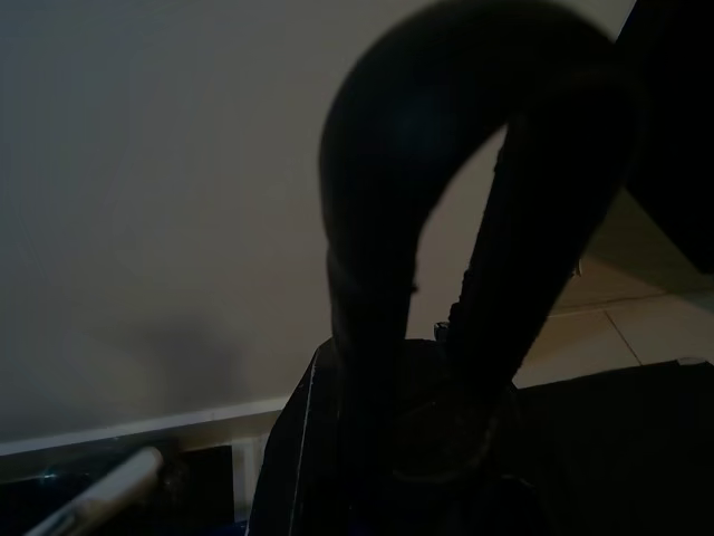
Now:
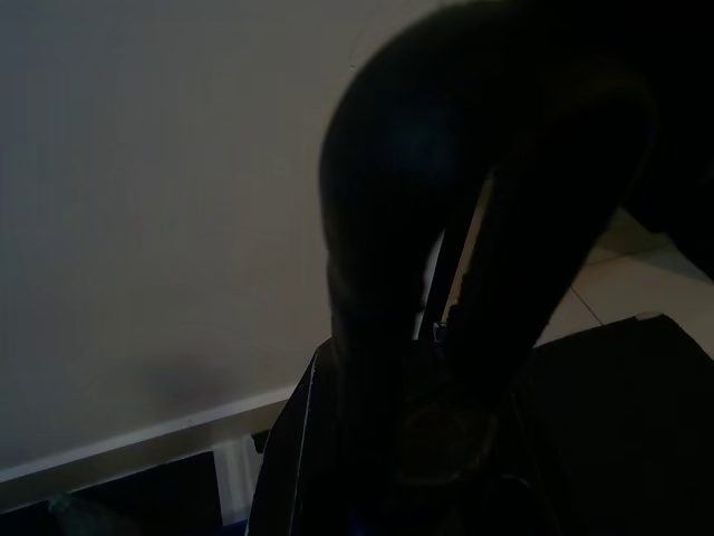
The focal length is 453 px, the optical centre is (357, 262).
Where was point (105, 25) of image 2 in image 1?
[196, 19]
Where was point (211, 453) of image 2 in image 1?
[229, 448]
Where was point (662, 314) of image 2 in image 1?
[705, 361]
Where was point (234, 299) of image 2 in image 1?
[278, 304]
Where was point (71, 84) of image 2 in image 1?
[152, 77]
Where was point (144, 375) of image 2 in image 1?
[176, 367]
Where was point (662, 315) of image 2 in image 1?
[705, 362]
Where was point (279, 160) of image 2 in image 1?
hidden
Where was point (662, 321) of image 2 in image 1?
[704, 366]
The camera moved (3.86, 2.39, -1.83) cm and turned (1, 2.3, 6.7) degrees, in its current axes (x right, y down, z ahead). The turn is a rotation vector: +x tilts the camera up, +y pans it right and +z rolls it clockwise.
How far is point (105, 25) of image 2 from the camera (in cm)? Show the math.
In image 1: (196, 19)
Lens distortion: small
Corrected for the turn = (196, 19) rotated by (-1, -2.3, -6.7) degrees = (150, 47)
Parallax in x = 150 - 105 = 45 px
Pixels from centre = 150 - 357 = -207 px
Depth = (focal length * move right - pixels from centre * move ahead) / parallax = (453 * 3.86 - (-207) * (-1.83)) / 45 = (1748.58 - 378.81) / 45 = 1369.77 / 45 = 30.4 cm
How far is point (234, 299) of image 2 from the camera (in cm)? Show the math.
In image 1: (278, 304)
Lens distortion: small
Corrected for the turn = (278, 304) rotated by (-1, -2.3, -6.7) degrees = (265, 322)
Parallax in x = 265 - 234 = 31 px
Pixels from centre = 265 - 357 = -92 px
Depth = (focal length * move right - pixels from centre * move ahead) / parallax = (453 * 3.86 - (-92) * (-1.83)) / 31 = (1748.58 - 168.36) / 31 = 1580.22 / 31 = 51.0 cm
